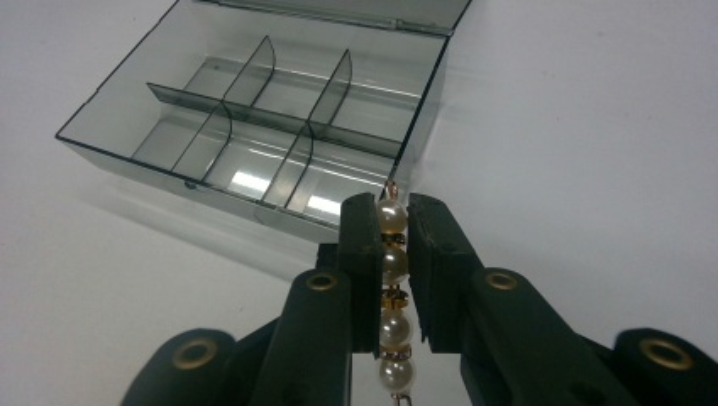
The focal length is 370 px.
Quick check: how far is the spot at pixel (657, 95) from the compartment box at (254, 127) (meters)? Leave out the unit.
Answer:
0.240
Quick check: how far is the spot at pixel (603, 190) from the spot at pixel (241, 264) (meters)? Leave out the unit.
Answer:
0.193
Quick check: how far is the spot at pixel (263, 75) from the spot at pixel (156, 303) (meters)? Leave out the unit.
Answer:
0.157
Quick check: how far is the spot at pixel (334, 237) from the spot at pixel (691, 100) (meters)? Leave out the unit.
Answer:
0.218
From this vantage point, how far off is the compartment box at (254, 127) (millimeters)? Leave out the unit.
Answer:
232
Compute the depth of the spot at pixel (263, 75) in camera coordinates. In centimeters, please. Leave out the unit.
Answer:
25.1
